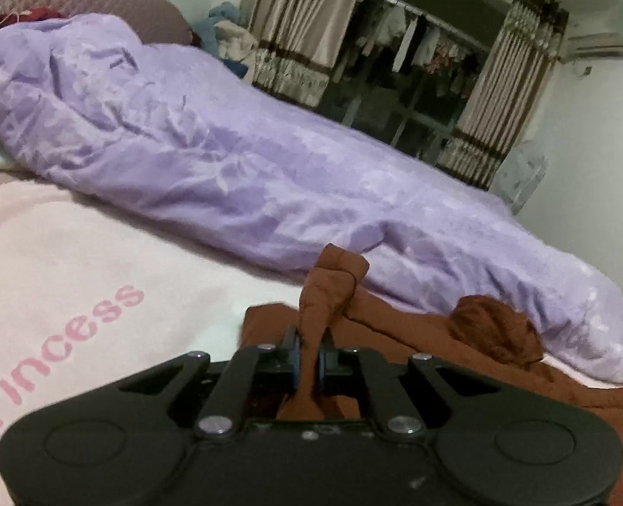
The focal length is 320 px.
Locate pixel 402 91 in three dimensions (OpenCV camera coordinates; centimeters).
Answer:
(95.9, -171.7, 297.7)

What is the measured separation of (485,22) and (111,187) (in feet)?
10.35

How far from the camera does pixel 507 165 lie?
2095 mm

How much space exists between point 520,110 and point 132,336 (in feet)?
9.17

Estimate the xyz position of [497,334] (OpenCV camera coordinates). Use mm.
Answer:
(218, 96, 320)

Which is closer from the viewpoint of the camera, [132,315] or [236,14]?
[132,315]

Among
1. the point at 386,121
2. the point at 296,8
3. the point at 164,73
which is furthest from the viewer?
the point at 386,121

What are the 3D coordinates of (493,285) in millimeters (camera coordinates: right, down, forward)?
(288, 52, 444)

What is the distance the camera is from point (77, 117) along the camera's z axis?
34.7 centimetres

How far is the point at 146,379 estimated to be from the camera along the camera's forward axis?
75 millimetres

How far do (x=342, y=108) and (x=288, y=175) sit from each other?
3085 mm

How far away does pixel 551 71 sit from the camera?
5.861 ft

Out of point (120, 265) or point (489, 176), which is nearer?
point (120, 265)

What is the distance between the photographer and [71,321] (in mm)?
192

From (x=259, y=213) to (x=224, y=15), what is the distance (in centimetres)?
235.9

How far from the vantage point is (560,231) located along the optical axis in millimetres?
1649

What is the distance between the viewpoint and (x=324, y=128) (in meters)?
1.29

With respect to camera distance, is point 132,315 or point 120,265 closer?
point 132,315

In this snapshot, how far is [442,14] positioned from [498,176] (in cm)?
160.8

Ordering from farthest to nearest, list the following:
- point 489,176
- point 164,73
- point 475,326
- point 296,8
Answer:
1. point 489,176
2. point 296,8
3. point 164,73
4. point 475,326

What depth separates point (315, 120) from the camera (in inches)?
55.56

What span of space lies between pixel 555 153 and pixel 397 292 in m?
2.37

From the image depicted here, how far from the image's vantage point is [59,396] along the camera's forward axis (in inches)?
5.55
